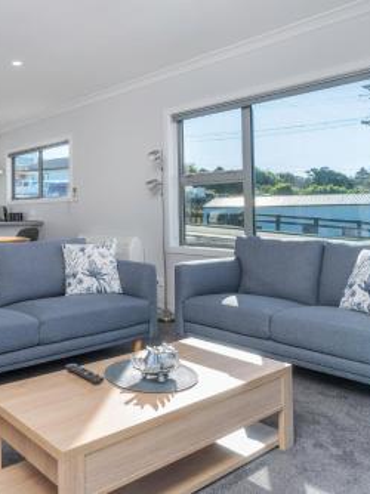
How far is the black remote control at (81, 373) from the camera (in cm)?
189.4
